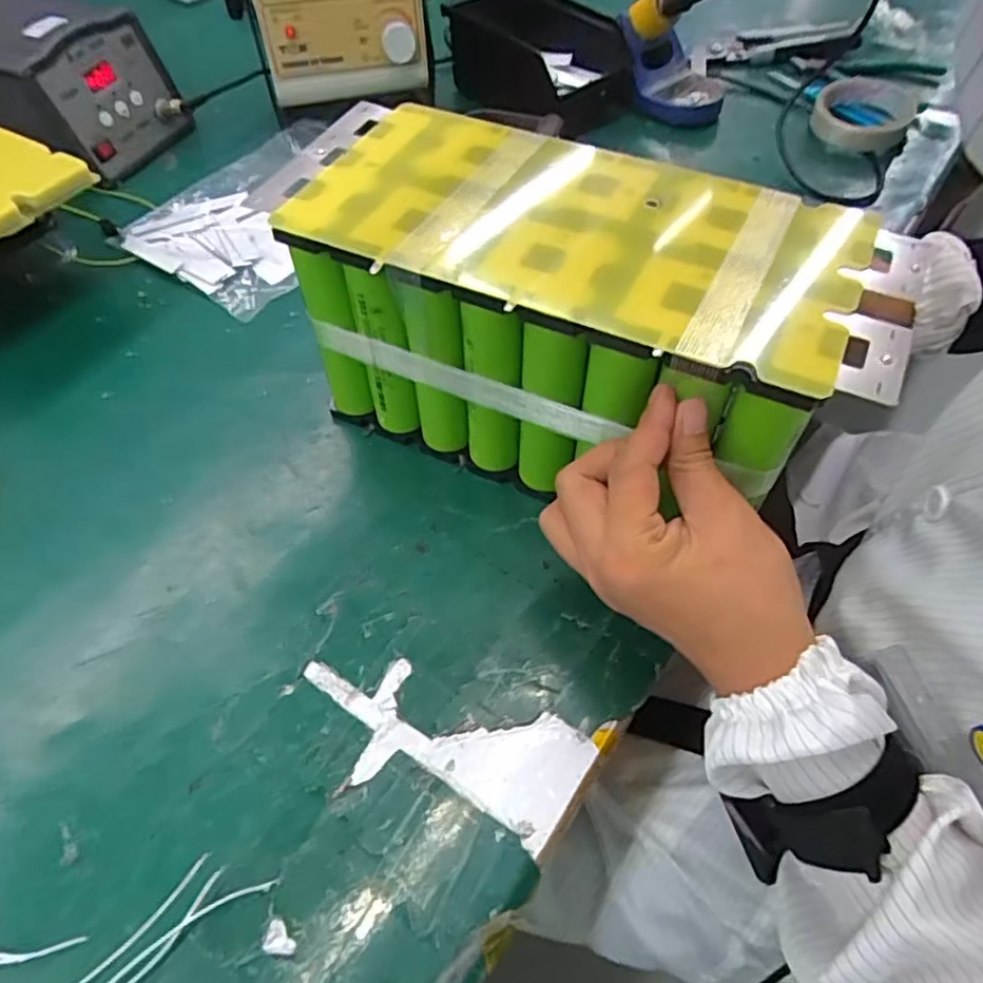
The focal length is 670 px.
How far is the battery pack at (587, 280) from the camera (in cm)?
38.4
